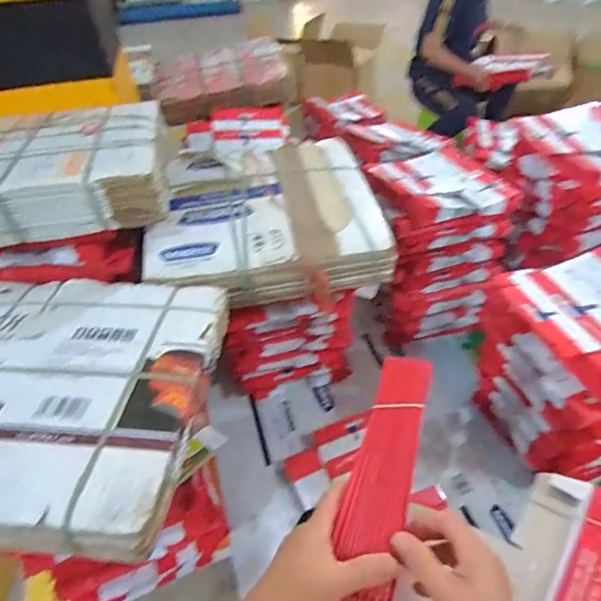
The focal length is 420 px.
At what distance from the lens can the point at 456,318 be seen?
133.1cm

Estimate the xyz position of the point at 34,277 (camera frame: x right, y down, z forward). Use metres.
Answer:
(-0.553, -0.047, 0.875)

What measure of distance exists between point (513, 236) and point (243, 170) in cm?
89.4

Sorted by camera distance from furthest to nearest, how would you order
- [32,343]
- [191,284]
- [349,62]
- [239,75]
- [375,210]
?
1. [349,62]
2. [239,75]
3. [375,210]
4. [191,284]
5. [32,343]

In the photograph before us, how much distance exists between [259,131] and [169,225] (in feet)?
2.262

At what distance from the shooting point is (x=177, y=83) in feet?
5.567

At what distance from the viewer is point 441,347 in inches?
54.52

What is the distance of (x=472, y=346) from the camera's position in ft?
4.450

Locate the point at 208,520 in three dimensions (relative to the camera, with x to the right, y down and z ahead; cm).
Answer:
(-19.5, 46.5, 89.0)

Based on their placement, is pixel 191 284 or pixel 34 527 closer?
pixel 34 527

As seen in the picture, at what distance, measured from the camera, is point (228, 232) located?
0.894 metres

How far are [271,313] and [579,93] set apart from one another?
7.714 feet

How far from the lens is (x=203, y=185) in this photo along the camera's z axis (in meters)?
1.008

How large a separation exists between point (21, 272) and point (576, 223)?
1.475 metres

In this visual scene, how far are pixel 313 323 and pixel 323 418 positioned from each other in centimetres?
30.5

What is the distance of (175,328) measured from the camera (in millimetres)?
714

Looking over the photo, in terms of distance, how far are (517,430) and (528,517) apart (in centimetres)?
59.0

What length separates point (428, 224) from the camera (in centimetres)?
110.5

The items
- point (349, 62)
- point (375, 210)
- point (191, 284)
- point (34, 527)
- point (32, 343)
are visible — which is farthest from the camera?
point (349, 62)

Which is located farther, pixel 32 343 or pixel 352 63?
pixel 352 63

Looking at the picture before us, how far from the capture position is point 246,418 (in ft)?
3.980

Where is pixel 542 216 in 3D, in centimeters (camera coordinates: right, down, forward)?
(73.9, -25.6, 128.8)

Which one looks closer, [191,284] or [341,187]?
[191,284]
